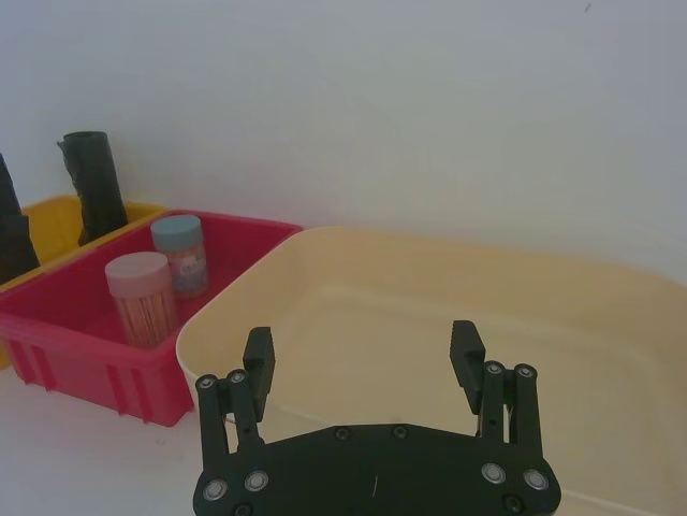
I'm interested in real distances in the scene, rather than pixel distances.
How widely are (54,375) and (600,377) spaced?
44.6 centimetres

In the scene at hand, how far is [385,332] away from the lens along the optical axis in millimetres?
408

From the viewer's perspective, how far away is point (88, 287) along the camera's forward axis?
40.4cm

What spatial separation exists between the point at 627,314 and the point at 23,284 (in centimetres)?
52.5

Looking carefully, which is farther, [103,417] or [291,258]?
[291,258]

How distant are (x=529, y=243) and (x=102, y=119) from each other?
0.512 meters

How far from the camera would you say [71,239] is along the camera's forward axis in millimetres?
568

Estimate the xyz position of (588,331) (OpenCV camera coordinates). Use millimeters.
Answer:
(228, 69, 392)

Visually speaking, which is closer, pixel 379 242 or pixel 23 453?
pixel 23 453

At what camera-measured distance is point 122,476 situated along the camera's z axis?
0.276 m

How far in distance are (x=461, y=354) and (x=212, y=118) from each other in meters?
0.403

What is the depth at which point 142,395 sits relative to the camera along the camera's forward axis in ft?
0.971

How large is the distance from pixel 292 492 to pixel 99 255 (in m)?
0.390

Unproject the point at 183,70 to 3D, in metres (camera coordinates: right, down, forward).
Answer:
(-0.174, -0.201, 0.448)

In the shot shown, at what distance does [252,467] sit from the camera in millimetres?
107

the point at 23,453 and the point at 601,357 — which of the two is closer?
the point at 23,453

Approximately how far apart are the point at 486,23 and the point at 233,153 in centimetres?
28.4

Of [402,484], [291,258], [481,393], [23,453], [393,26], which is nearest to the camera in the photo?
[402,484]

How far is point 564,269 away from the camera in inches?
14.96

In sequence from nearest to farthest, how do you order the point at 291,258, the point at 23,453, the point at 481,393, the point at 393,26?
the point at 481,393 < the point at 23,453 < the point at 393,26 < the point at 291,258

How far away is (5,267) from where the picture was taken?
0.393 m

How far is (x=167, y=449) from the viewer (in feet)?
0.962

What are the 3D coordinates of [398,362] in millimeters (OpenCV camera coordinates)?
(47, 92, 372)
